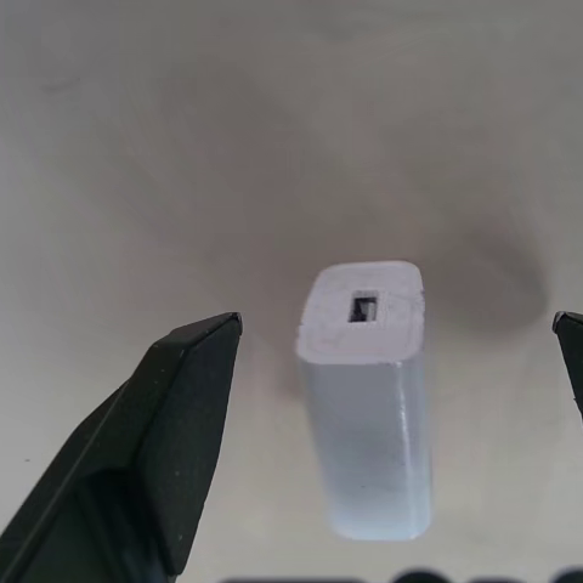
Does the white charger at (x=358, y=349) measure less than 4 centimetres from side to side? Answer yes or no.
Yes.
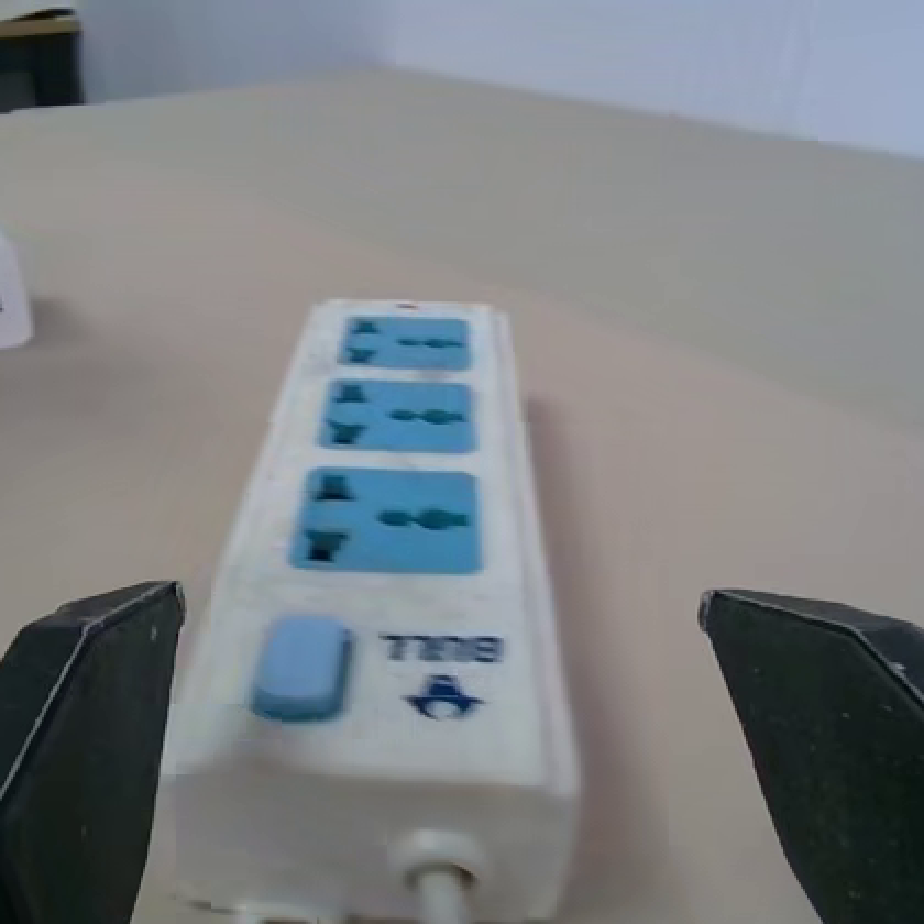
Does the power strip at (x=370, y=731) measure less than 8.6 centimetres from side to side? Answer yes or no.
Yes.
